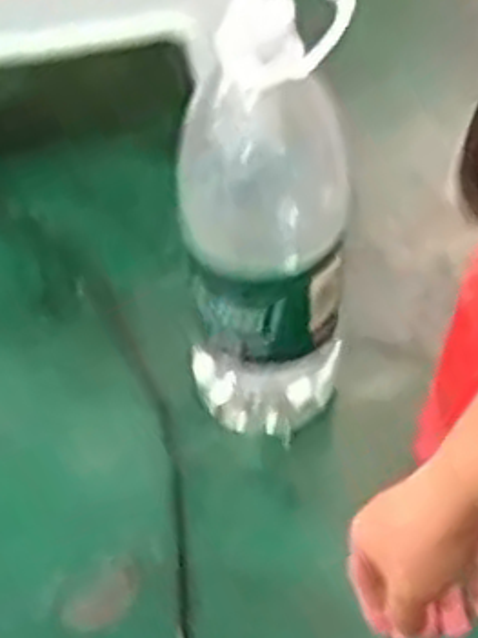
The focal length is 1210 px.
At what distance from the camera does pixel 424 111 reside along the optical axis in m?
1.12

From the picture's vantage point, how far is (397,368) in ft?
2.83

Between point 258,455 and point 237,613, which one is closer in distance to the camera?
point 237,613

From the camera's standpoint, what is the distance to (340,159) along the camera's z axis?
692 mm

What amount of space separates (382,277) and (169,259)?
0.17 m

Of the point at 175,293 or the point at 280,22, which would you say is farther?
the point at 175,293

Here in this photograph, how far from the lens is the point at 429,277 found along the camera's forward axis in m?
0.95

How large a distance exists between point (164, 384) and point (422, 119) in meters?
0.37

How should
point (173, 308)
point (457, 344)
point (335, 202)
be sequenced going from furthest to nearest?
1. point (173, 308)
2. point (457, 344)
3. point (335, 202)

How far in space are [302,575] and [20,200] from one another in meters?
0.39

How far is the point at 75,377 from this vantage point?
0.92 metres

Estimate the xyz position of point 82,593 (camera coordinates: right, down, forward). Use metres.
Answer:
(-0.101, 0.179, 0.799)

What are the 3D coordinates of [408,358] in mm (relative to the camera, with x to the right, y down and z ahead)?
(122, 29, 866)

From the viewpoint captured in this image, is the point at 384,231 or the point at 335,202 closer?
the point at 335,202

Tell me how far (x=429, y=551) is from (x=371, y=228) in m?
0.45

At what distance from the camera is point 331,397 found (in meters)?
0.85

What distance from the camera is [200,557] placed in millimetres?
762

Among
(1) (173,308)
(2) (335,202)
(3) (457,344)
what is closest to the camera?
(2) (335,202)

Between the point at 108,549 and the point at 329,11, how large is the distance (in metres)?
0.44

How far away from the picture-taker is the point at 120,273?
940 millimetres

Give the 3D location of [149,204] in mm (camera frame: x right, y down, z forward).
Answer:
(-67, -88, 943)

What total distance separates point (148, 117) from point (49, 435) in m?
0.37

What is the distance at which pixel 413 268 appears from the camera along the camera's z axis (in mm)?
957
